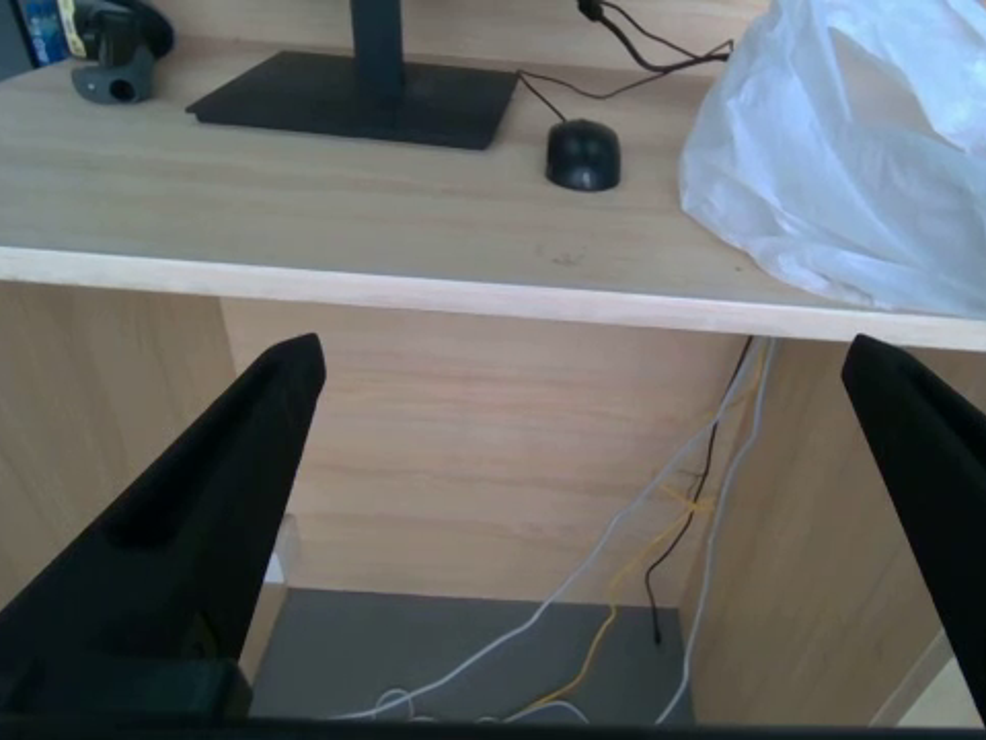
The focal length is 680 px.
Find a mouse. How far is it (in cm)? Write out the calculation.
Position in the image: (584, 163)
Opposite edges: (547, 156), (619, 156)
Size in pixels = 619 - 547 = 72 px
True size ~ 4.8 cm
Depth = focal length * true size / size in pixels = 680 * 4.8 / 72 = 45.3 cm
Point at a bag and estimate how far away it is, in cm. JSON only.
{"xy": [939, 245], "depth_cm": 30.8}
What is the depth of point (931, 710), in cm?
58.9
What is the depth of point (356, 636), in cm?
120.0
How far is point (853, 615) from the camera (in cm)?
67.2
